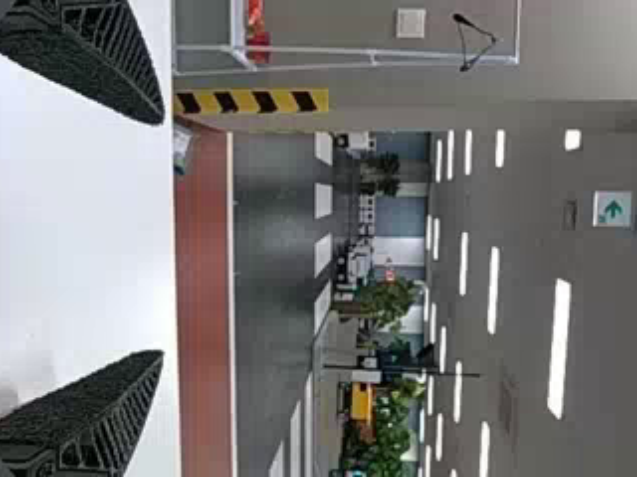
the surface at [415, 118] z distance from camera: 2251 millimetres
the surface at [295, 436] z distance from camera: 5345 millimetres
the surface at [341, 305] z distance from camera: 8819 millimetres
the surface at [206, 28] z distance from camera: 2020 millimetres
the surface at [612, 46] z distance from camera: 1747 millimetres
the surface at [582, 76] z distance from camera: 1784 millimetres
